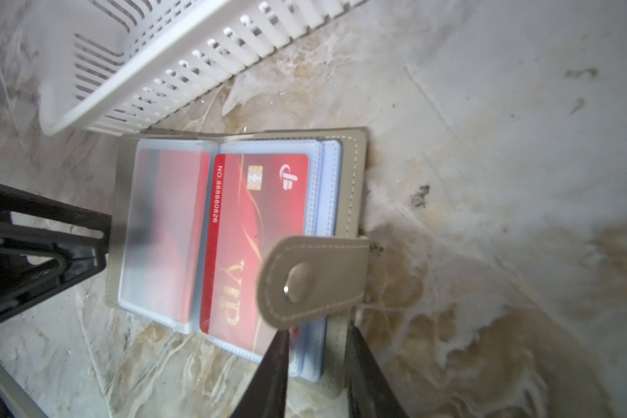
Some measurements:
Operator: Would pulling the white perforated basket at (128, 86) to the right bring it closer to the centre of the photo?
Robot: Yes
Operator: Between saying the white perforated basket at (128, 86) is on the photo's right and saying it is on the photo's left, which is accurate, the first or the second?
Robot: The second
